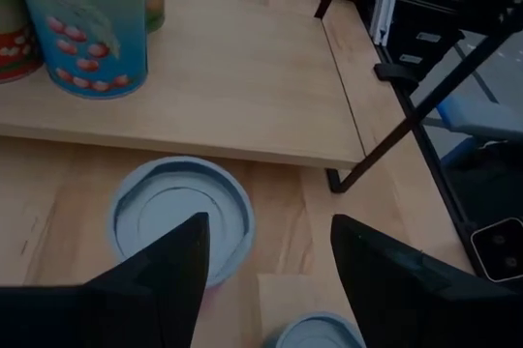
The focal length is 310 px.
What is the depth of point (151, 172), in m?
0.15
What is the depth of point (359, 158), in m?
0.24
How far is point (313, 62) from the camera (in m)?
0.30
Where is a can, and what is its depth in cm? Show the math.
Pixel: (92, 34)
Edges: (42, 49), (145, 49)
Size in pixels = 145 - 42 = 103 px
True size: about 6.0 cm
Distance = focal length * true size / size in pixels = 310 * 6.0 / 103 = 18.1 cm
